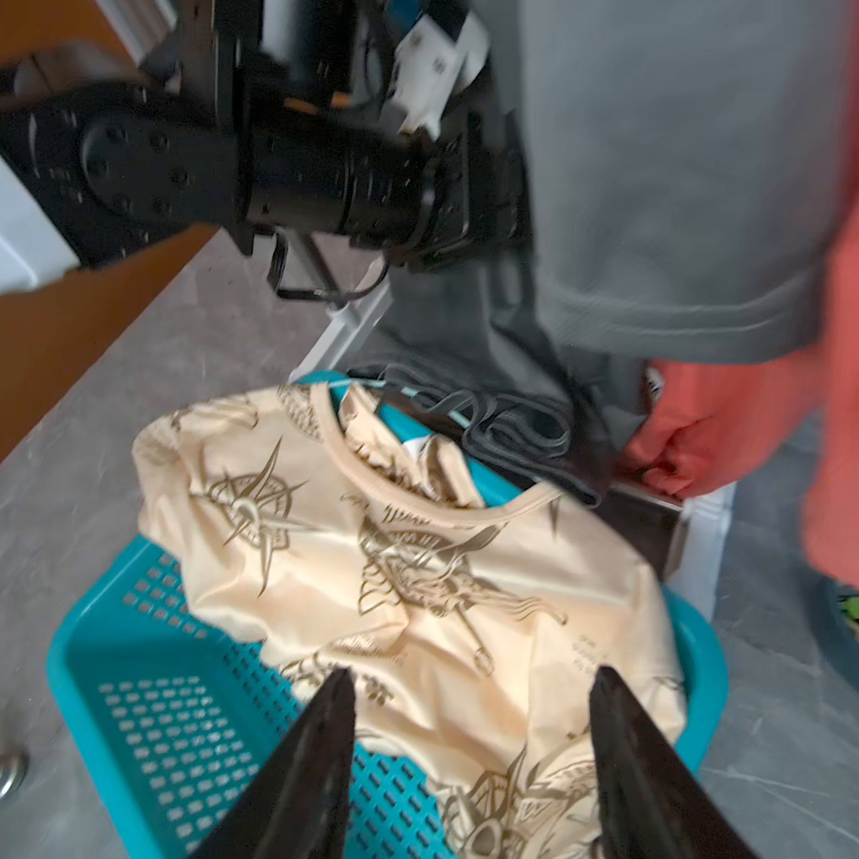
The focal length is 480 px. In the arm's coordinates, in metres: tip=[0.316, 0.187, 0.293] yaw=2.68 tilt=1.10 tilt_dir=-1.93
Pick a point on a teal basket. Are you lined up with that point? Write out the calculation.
Teal basket: at (178, 711)
Where the gripper would land if lowered straight down: (550, 754)
Error right in the image ~ -0.255 m
Error up in the image ~ 0.025 m
Image right, in the arm's axes = (cos(yaw), sin(yaw)) = (cos(2.68), sin(2.68)) = (-0.895, 0.445)
Image up, in the arm's axes = (-sin(yaw), cos(yaw)) = (-0.445, -0.895)
Move = error right * image right + error up * image up = -0.255 * (-0.895, 0.445) + 0.025 * (-0.445, -0.895) = (0.217, -0.136) m
Target = tip + move = (0.316, 0.187) + (0.217, -0.136) = (0.533, 0.051) m
Length of the move = sqrt(0.217**2 + (-0.136)**2) = 0.256 m
Lined up (within 0.02 m)? 0.256 >= 0.02, so no
